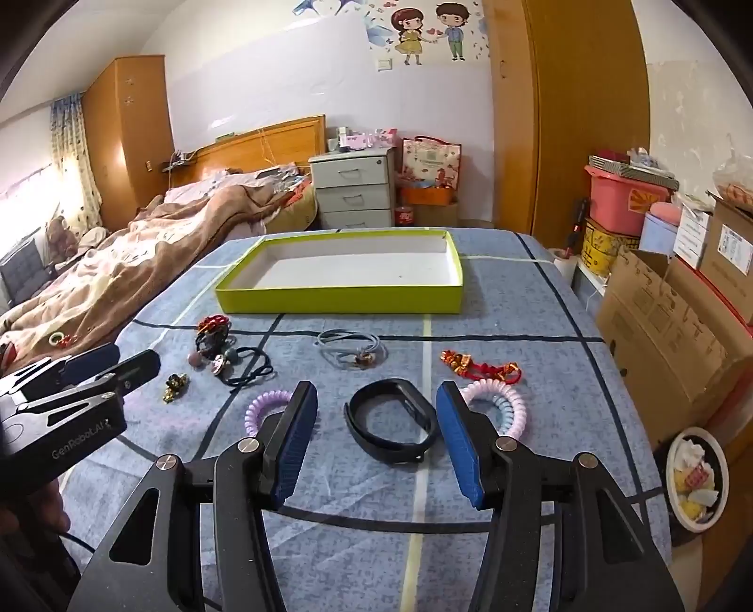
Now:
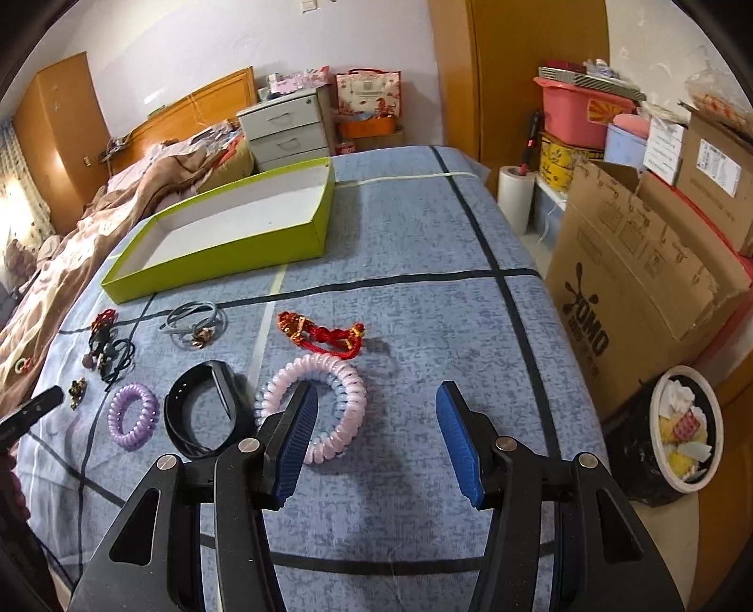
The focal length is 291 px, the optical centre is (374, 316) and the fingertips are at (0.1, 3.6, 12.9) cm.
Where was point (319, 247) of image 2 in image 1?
[458, 306]
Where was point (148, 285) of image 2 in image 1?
[276, 304]
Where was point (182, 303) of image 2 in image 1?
[328, 329]
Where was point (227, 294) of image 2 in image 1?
[378, 329]
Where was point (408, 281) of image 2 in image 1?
[529, 339]
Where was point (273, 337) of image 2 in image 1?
[436, 368]
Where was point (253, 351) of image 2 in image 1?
[421, 377]
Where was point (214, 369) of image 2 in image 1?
[401, 385]
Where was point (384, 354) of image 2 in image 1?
[524, 385]
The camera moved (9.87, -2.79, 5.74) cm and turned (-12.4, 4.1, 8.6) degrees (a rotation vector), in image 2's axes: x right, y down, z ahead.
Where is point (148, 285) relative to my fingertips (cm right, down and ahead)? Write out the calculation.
In image 1: (276, 304)
Lens distortion: too large to triangulate
Depth ≈ 22.2 cm
Right of the camera ≈ -22.3 cm
Down from the camera ≈ -3.1 cm
From the fingertips = (right, down, depth) − fingertips = (-22.3, -3.1, 22.2) − (0.1, 3.6, 12.9) = (-22.4, -6.7, 9.3) cm
Between the fingers? no
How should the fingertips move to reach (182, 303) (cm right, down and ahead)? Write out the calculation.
In image 1: (328, 329)
Lens distortion: too large to triangulate
Depth ≈ 21.0 cm
Right of the camera ≈ -16.5 cm
Down from the camera ≈ -1.1 cm
From the fingertips = (right, down, depth) − fingertips = (-16.5, -1.1, 21.0) − (0.1, 3.6, 12.9) = (-16.6, -4.7, 8.1) cm
Between the fingers? no
